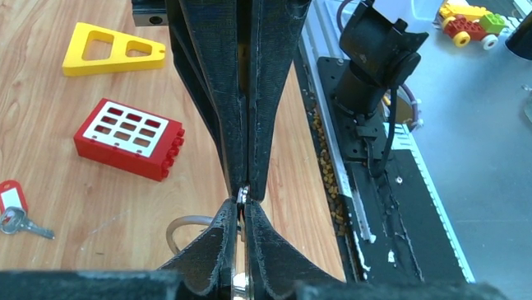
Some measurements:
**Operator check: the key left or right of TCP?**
Left

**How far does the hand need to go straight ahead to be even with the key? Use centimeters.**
Approx. 8.3cm

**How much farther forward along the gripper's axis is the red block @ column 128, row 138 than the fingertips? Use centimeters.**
Approx. 17.7cm

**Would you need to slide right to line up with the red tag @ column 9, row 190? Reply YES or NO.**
NO

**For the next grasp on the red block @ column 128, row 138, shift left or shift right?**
Left

